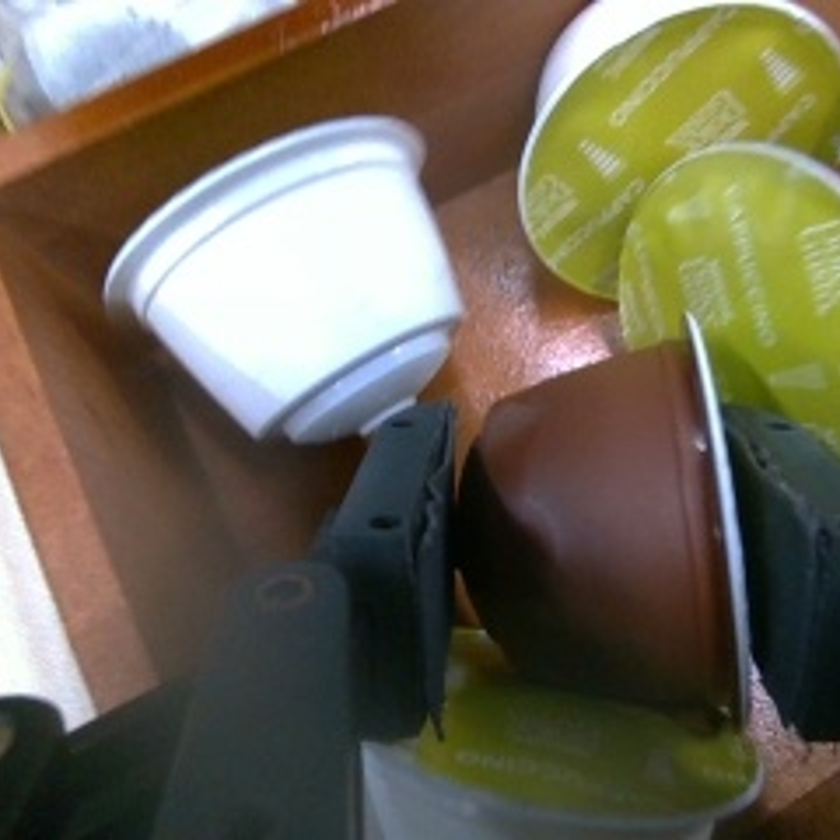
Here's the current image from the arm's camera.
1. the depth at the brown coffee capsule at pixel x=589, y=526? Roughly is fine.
0.07 meters
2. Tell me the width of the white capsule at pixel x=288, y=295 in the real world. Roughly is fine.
0.05 meters
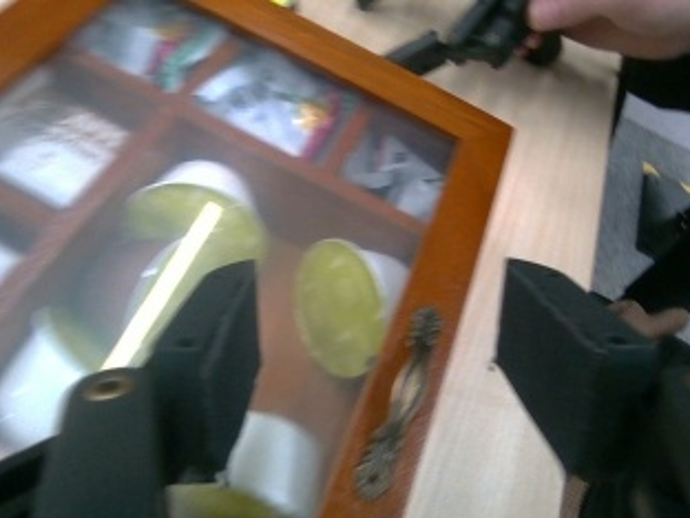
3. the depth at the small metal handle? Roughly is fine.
0.14 meters
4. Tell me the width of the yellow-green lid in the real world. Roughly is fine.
0.03 meters
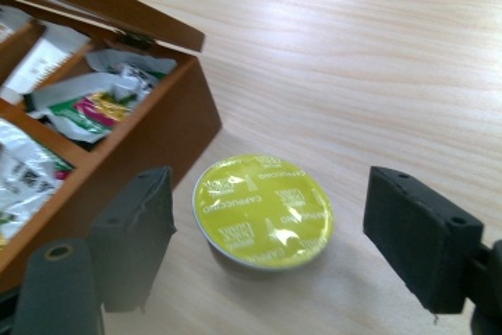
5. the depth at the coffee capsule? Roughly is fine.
0.10 meters
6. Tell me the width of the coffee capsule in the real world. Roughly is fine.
0.05 meters
